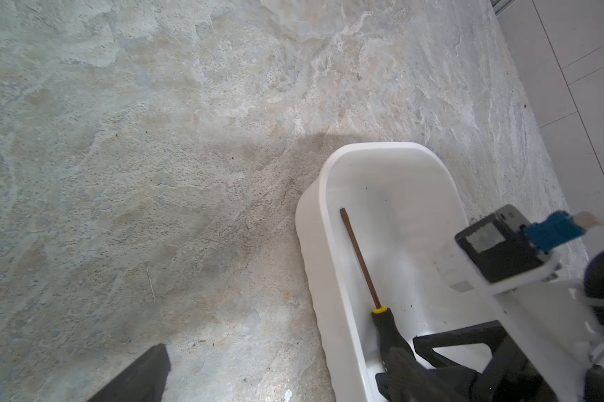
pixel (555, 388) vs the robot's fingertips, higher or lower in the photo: lower
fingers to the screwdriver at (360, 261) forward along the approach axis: 137 millimeters
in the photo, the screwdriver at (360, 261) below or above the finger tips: above
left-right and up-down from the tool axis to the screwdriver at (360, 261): 80 millimeters to the right, then 67 millimeters down
